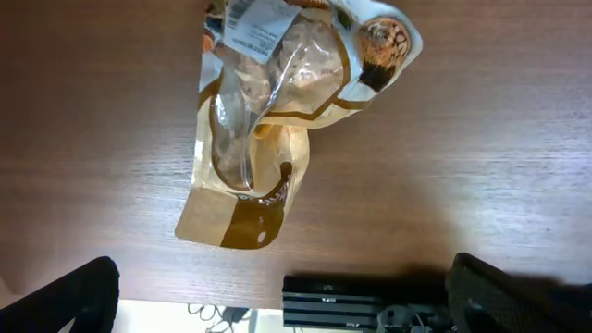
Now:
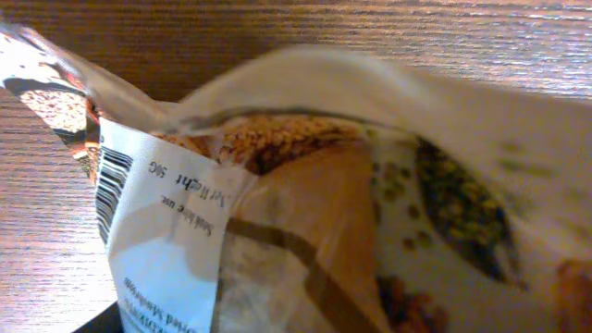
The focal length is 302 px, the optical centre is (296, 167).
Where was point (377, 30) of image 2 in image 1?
out of view
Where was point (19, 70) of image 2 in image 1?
out of view
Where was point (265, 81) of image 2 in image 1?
out of view
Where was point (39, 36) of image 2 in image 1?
out of view
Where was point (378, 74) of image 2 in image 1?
out of view
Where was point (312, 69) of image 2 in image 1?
out of view
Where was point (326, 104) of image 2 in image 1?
out of view
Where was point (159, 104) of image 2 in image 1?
out of view
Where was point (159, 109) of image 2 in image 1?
out of view
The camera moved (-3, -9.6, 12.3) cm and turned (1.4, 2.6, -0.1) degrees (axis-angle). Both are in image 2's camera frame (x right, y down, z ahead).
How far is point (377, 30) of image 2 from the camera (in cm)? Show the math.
In image 1: out of view, so can't triangulate
Depth by eye ~ 6.6 cm
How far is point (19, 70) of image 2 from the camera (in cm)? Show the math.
In image 1: out of view, so can't triangulate
Depth by eye ~ 7.0 cm
